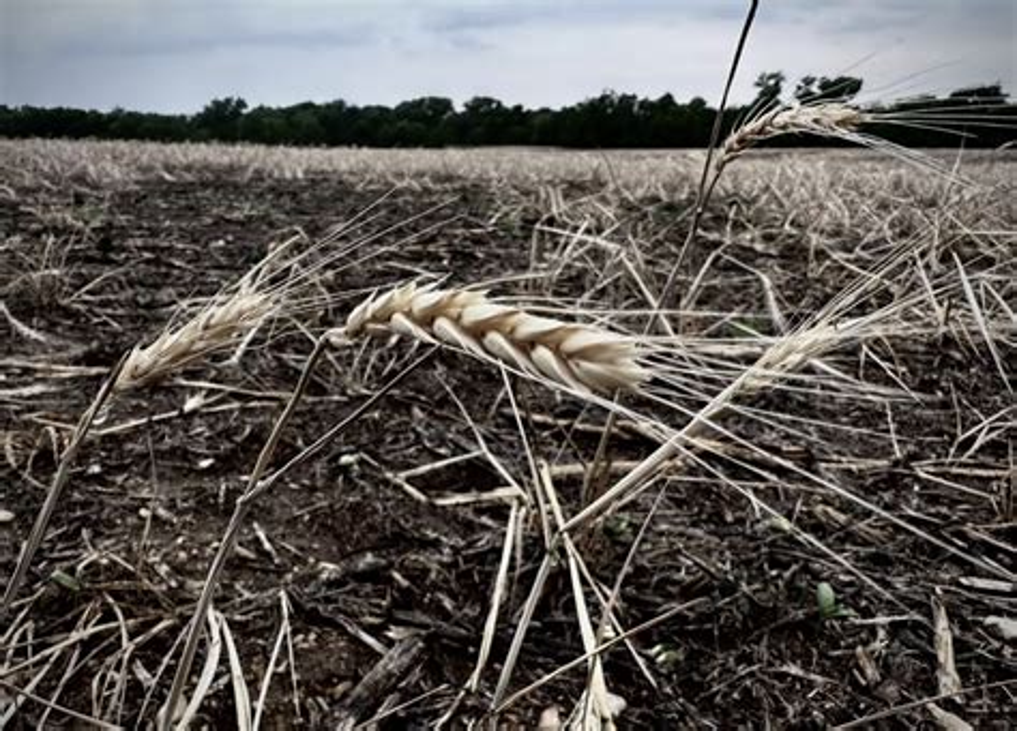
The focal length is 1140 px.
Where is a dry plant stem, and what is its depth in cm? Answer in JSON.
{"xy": [237, 534], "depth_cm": 34.1}
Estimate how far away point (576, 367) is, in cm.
28.9
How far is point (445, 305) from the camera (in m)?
0.313
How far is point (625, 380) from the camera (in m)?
0.282
